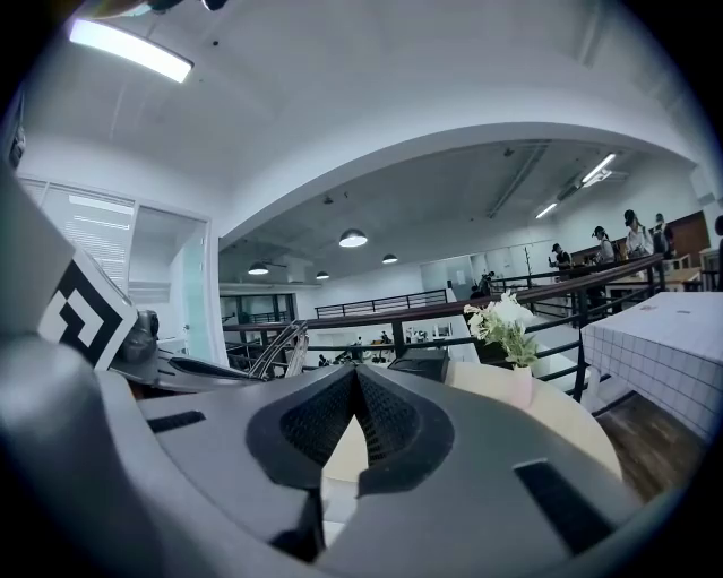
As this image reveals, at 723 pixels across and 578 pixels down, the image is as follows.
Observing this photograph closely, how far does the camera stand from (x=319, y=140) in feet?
3.716

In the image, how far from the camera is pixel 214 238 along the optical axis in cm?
152.4

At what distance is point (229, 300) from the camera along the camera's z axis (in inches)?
180.16

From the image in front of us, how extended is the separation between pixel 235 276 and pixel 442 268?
613.6 cm

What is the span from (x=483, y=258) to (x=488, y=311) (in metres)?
5.862

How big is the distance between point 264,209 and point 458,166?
334.5 cm

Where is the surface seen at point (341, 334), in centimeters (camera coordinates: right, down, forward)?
(-76.7, 171.2, 631.2)

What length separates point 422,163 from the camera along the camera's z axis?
2.479 metres

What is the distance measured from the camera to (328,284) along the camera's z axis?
637.7 cm

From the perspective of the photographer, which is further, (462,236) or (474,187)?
(462,236)

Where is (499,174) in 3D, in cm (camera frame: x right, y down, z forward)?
(294.5, -240.7, 262.4)

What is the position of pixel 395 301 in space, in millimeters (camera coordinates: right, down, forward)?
(1146, 422, 5700)

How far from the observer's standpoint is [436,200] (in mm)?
3666

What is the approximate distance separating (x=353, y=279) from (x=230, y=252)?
12.971 feet

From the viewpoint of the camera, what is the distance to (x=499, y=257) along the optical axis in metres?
4.528

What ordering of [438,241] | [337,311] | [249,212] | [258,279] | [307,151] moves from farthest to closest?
1. [337,311]
2. [438,241]
3. [258,279]
4. [249,212]
5. [307,151]

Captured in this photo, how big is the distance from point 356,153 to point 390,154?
234 millimetres

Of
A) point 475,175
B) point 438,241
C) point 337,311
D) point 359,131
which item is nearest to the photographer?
point 359,131

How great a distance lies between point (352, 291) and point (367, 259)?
126.7 centimetres

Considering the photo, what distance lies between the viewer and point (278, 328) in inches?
54.34

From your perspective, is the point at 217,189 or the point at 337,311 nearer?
the point at 217,189

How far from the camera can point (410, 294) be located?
550.5 centimetres

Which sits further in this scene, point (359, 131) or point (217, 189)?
point (217, 189)
